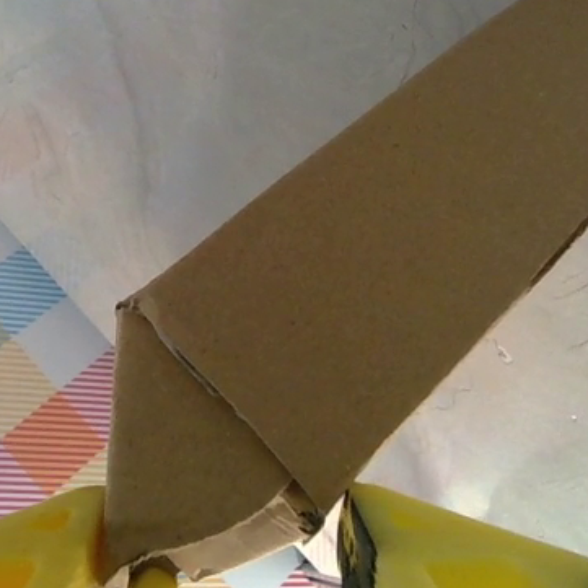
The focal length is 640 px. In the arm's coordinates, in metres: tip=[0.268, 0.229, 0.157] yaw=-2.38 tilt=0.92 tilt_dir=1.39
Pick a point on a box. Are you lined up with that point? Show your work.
Box: at (287, 344)
Spot straight below the gripper: (227, 518)
Offset right in the picture ≈ -0.008 m (as if seen from straight overhead; perspective puts the point's pixel right of the landing spot)
Offset up in the picture ≈ 0.016 m
Picture right, in the arm's axes = (cos(yaw), sin(yaw)) = (cos(-2.38), sin(-2.38)) = (-0.724, -0.690)
Picture up, in the arm's axes = (-sin(yaw), cos(yaw)) = (0.690, -0.724)
Move = offset right × picture right + offset up × picture up = -0.008 × (-0.724, -0.690) + 0.016 × (0.690, -0.724) = (0.017, -0.006) m
Goal = tip + move = (0.268, 0.229) + (0.017, -0.006) = (0.285, 0.223) m
Length of the move = √(0.017² + (-0.006)²) = 0.018 m
Lined up (within 0.02 m)? 0.018 < 0.02, so yes
